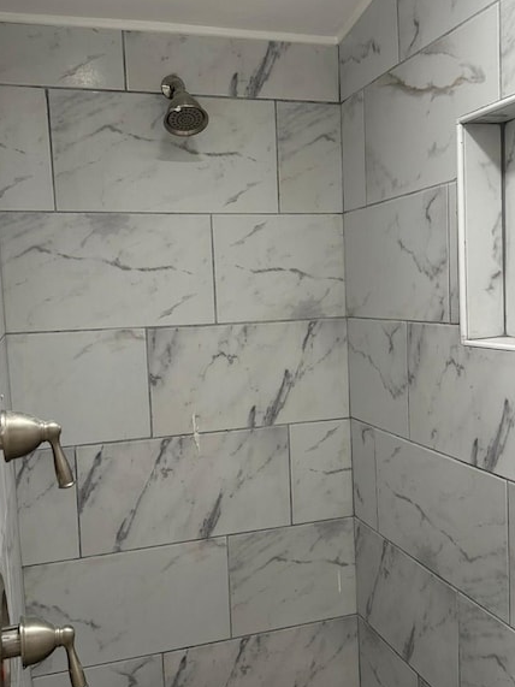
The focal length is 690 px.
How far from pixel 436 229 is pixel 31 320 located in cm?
113

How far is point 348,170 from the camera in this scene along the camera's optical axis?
2.17 m

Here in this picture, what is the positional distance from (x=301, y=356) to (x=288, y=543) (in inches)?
23.8

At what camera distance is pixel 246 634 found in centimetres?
217

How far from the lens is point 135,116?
2.03 metres

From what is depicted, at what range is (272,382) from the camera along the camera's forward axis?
217 centimetres

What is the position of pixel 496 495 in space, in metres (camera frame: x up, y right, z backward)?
(-0.33, 0.53, -1.49)

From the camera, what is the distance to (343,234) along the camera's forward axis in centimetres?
223

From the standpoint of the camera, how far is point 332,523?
2.25 meters

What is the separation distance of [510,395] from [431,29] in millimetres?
897

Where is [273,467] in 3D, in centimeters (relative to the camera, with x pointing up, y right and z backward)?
(-40, 5, -218)

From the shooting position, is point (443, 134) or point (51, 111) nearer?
point (443, 134)

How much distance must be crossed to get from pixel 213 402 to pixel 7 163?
894 mm

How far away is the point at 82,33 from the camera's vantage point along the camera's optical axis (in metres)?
1.98

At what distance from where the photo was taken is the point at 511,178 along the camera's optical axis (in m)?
1.54

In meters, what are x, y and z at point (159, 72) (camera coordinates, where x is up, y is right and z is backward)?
(0.79, -0.29, -2.05)

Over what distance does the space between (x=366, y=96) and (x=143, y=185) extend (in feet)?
2.30

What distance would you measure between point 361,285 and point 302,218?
0.29m

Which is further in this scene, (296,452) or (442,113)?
(296,452)

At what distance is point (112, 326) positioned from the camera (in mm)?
2024

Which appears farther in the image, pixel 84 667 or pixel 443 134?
pixel 84 667
